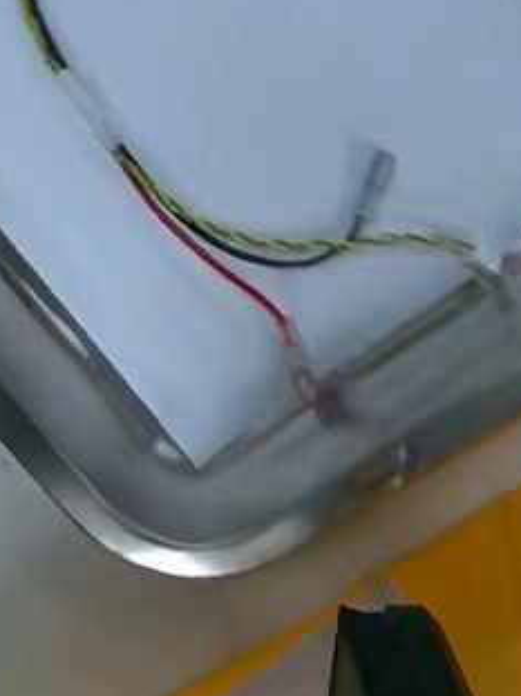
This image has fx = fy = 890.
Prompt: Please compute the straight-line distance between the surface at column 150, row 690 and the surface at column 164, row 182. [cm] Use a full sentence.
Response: Going straight from the surface at column 150, row 690 to the surface at column 164, row 182 covers 16.4 centimeters.

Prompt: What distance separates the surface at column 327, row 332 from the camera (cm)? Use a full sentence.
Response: Seen from the camera, the surface at column 327, row 332 lies at a depth of 23.9 centimeters.

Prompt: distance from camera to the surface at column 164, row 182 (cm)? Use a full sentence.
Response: The surface at column 164, row 182 sits 22.2 centimeters from the camera.

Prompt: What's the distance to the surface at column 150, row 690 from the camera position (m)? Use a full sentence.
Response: The camera sees the surface at column 150, row 690 at a depth of 0.292 meters.

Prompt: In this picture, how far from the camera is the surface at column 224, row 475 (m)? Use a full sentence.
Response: The estimated depth of the surface at column 224, row 475 from the camera is 0.247 meters.

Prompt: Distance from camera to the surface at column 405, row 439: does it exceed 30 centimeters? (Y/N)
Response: N

